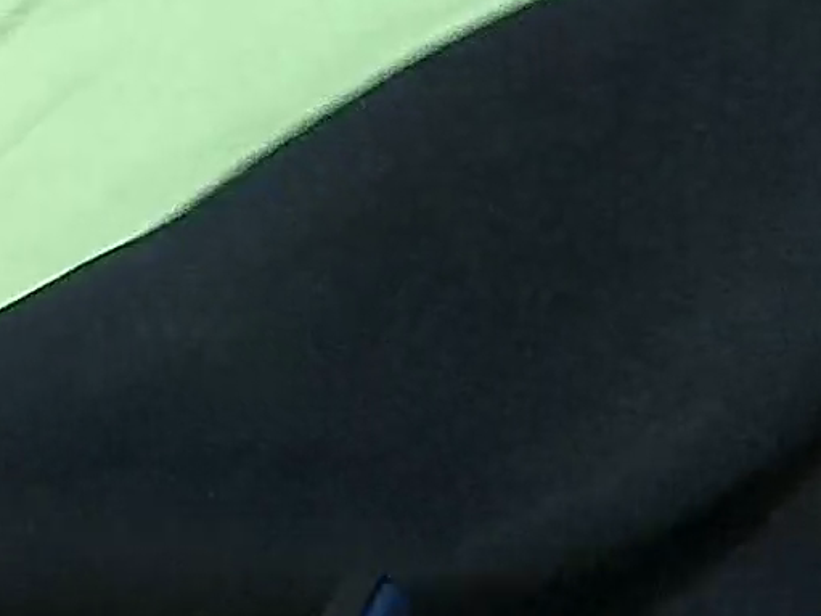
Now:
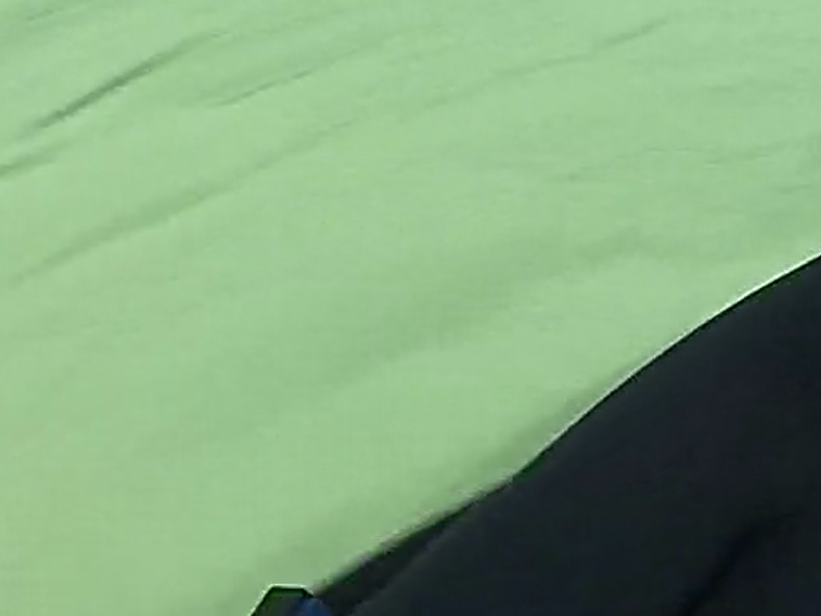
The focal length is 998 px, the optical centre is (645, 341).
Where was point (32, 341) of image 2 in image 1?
out of view
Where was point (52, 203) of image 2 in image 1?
out of view
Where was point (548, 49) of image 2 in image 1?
out of view
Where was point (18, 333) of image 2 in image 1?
out of view
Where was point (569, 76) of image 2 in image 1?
out of view
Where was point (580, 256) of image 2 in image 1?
[457, 10]
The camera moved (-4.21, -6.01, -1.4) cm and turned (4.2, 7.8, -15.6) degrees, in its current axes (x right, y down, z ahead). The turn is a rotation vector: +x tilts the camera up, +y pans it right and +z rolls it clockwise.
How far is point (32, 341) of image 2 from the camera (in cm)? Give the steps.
In image 1: out of view, so can't triangulate
Estimated depth: about 20.0 cm
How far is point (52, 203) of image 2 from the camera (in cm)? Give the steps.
In image 1: out of view, so can't triangulate
Estimated depth: about 21.9 cm
